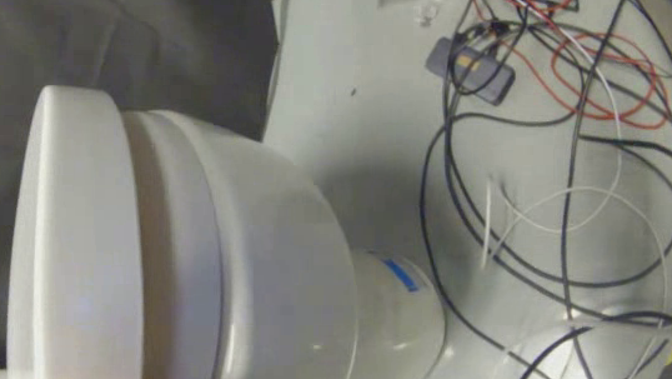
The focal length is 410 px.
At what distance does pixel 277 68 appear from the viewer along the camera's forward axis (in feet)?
2.473

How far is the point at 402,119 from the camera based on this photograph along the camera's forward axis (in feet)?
1.696

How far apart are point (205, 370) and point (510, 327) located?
0.311 m

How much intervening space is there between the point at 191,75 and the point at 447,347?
0.630 m

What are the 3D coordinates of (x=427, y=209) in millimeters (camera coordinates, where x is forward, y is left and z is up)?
(456, -105, -22)

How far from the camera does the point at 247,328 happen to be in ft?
0.451

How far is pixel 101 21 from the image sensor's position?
0.582 m

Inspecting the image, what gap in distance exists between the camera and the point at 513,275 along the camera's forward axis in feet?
1.170

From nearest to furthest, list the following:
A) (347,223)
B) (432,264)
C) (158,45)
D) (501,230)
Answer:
(501,230), (432,264), (347,223), (158,45)

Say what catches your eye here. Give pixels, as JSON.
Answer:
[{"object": "bowl", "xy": [286, 274]}, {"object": "seat", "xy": [177, 268]}]

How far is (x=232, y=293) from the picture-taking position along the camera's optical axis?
141 mm

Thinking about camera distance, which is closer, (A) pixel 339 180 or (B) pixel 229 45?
(A) pixel 339 180

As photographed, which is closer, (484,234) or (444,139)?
(484,234)

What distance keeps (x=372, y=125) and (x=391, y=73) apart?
89 millimetres

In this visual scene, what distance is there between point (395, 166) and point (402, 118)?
0.072m

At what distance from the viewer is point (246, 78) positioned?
2.447 ft

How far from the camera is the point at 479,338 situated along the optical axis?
14.13 inches

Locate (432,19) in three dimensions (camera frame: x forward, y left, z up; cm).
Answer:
(49.4, -15.2, 25.3)
